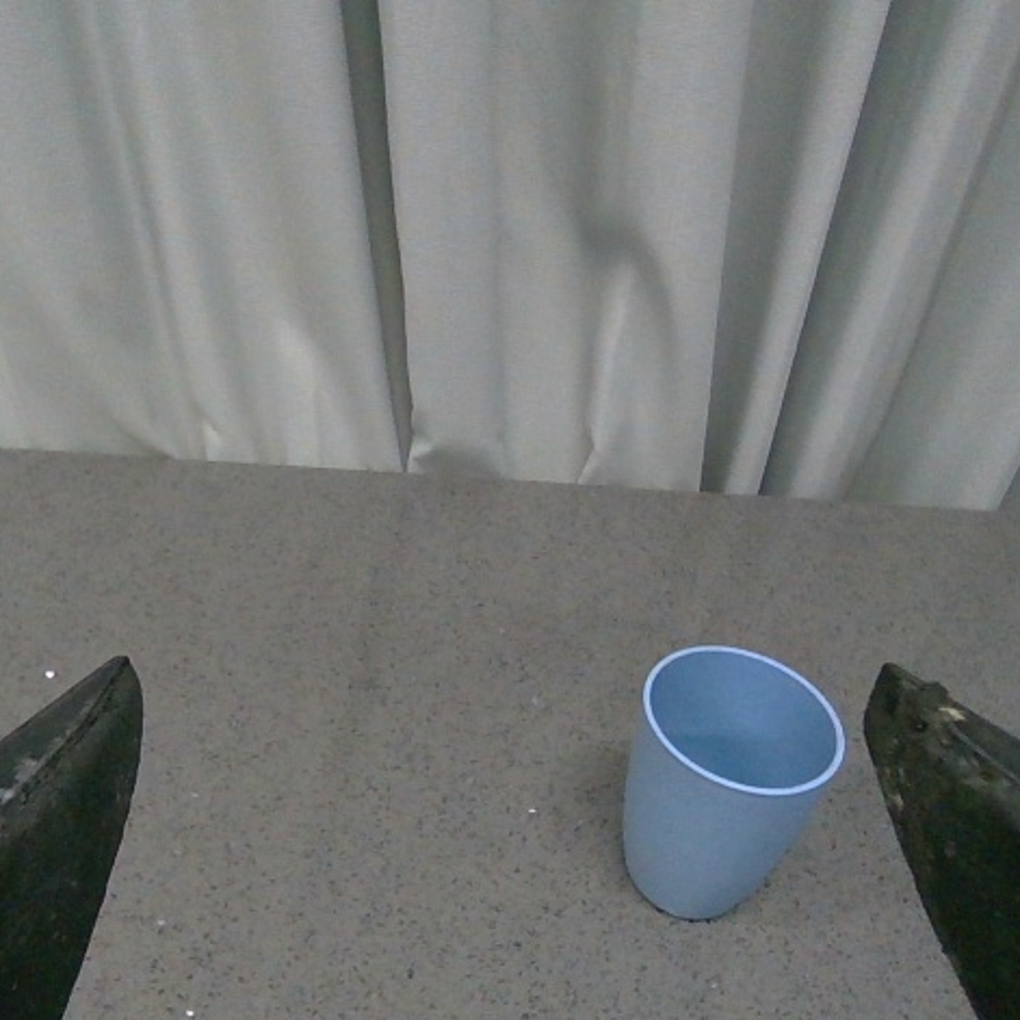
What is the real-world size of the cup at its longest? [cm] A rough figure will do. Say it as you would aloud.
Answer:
Twelve centimetres
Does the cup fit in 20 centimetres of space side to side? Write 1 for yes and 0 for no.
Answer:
1
